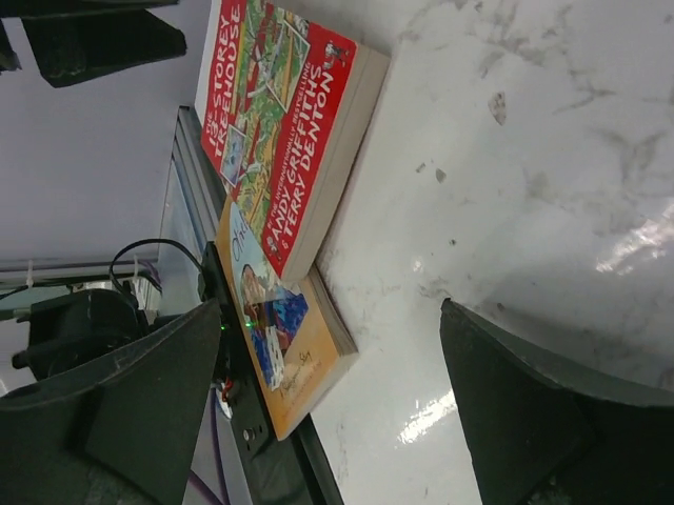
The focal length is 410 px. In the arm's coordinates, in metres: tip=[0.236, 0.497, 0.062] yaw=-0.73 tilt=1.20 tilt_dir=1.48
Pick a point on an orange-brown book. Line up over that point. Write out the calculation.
Orange-brown book: pixel (300, 344)
Going straight down, the gripper lands at: (425, 300)
Offset right in the picture ≈ -0.101 m
Offset up in the picture ≈ -0.038 m
Picture right, in the arm's axes = (cos(yaw), sin(yaw)) = (cos(-0.73), sin(-0.73)) = (0.745, -0.667)
Picture up, in the arm's axes = (-sin(yaw), cos(yaw)) = (0.667, 0.745)
Move = offset right × picture right + offset up × picture up = -0.101 × (0.745, -0.667) + (-0.038) × (0.667, 0.745) = (-0.101, 0.039) m
New position = tip + move = (0.236, 0.497) + (-0.101, 0.039) = (0.135, 0.536) m
Length of the move = √((-0.101)² + 0.039²) = 0.108 m
Lined up to begin with (within 0.02 m)? 0.108 ≥ 0.02, so no
